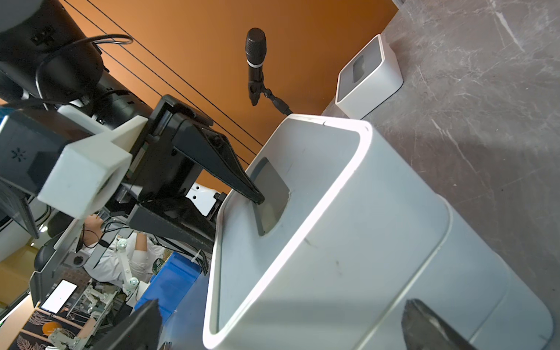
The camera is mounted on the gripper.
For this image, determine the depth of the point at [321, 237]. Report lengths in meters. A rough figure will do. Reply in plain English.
The point at [321, 237] is at a depth of 0.10 m.

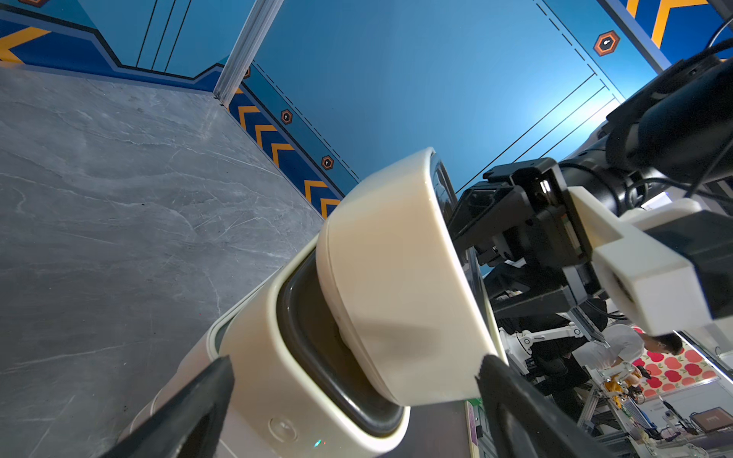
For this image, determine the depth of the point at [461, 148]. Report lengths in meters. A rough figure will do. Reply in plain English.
The point at [461, 148] is at a depth of 0.71 m.

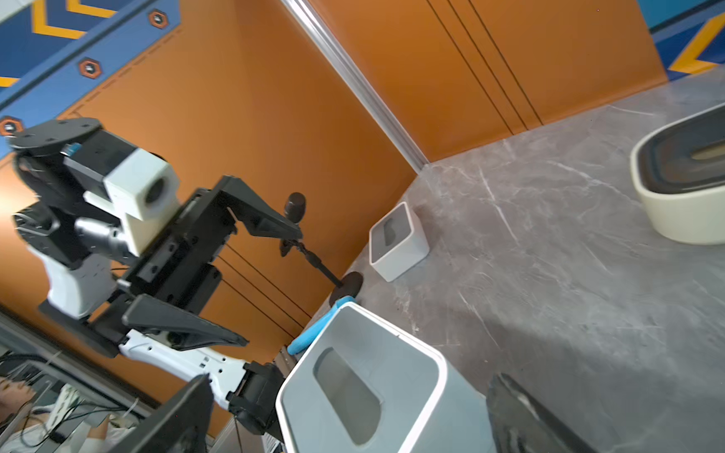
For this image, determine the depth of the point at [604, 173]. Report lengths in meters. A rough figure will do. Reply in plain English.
The point at [604, 173] is at a depth of 0.44 m.

